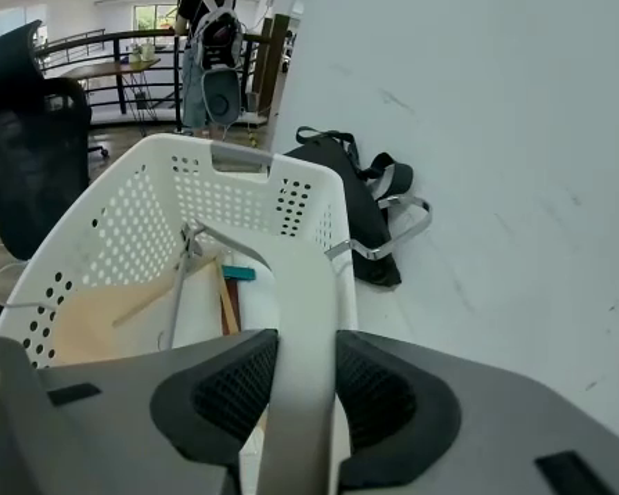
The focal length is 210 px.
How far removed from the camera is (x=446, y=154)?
0.280 m

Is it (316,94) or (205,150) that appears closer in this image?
(205,150)

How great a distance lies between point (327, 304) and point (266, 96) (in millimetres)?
2726

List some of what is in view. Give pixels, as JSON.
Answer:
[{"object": "pale plastic hanger", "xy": [277, 284]}]

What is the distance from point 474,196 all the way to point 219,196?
14.49 inches

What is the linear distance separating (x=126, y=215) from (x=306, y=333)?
0.862ft

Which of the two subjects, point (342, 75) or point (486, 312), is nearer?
point (486, 312)

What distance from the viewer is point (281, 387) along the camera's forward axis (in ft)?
0.328

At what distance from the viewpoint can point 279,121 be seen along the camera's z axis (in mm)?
1103

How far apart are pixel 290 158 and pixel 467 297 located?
12.66 inches

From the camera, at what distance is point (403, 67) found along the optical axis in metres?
0.316

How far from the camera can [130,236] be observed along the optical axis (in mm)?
229

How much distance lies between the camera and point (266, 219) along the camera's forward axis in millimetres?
322

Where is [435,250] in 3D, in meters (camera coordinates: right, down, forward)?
(0.208, 0.007, 0.319)

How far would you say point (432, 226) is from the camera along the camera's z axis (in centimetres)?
32.0

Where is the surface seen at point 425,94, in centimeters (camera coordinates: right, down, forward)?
(20.8, -26.4, 29.0)

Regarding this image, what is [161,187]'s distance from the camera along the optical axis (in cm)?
25.7

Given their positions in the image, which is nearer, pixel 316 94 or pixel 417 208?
pixel 417 208
